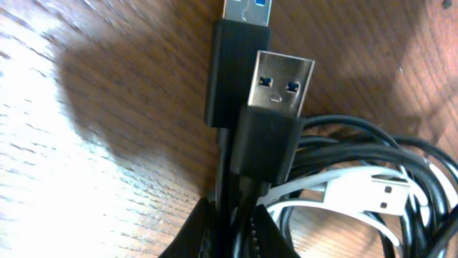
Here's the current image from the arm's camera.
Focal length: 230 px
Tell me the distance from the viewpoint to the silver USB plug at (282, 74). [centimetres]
roughly 5.5 cm

